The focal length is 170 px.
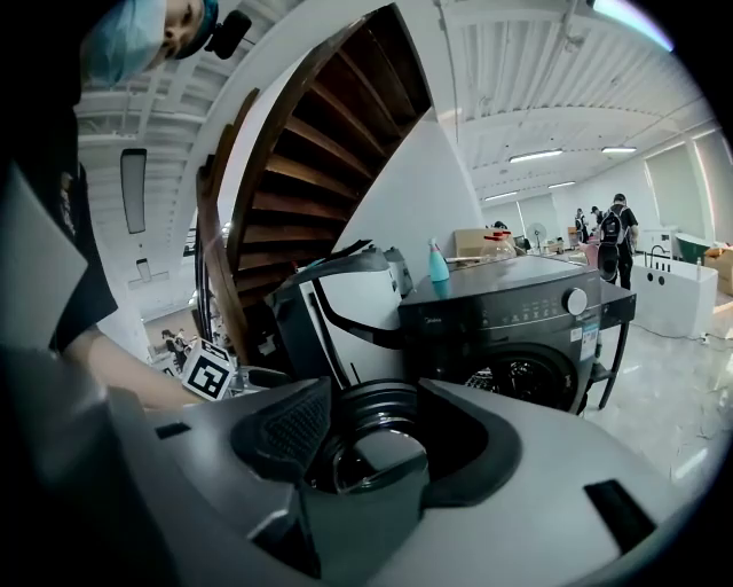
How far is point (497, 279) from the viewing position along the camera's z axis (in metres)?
0.47

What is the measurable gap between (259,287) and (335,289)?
1256 mm

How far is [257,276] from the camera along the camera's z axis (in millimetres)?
1512

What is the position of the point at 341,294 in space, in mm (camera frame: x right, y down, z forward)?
(-122, -5, 737)

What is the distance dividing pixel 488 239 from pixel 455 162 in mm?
1106

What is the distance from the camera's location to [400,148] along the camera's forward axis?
1.50 metres

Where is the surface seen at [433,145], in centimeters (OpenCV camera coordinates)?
(66.0, -156.7, 140.7)

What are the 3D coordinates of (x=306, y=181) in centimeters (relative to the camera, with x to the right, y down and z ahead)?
(-47.9, -85.4, 112.0)

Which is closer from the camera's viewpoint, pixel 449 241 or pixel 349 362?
pixel 349 362

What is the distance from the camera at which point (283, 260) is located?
160.3 cm

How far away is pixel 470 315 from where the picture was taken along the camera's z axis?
0.41 meters

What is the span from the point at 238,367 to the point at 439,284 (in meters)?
0.66

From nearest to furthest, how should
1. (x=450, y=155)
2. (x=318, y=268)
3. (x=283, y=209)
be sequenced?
(x=318, y=268) → (x=283, y=209) → (x=450, y=155)

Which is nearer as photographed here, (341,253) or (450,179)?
(341,253)

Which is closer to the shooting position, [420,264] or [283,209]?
[283,209]

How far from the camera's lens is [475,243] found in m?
1.40

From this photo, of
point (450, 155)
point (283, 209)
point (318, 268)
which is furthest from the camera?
point (450, 155)

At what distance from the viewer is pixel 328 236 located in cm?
191.8

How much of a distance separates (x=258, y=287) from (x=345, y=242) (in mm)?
1096

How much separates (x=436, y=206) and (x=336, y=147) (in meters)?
1.10

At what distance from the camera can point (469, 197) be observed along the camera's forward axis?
147.9 centimetres

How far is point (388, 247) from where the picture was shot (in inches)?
73.62

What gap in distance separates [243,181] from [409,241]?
1.56m
